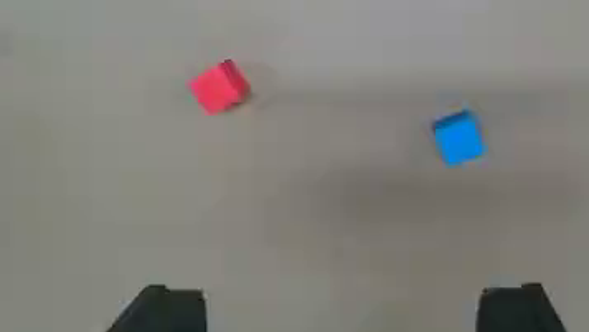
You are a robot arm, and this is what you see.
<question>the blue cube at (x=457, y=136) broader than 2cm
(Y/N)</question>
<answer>Y</answer>
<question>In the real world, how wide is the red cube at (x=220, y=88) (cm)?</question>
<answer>4.2</answer>
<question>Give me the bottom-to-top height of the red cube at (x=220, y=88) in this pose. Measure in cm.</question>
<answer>3.3</answer>
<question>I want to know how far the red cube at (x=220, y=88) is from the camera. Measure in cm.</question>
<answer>56.2</answer>
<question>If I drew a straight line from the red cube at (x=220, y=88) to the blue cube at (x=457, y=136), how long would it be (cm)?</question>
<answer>21.3</answer>
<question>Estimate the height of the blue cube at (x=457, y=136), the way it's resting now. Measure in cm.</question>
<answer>3.4</answer>
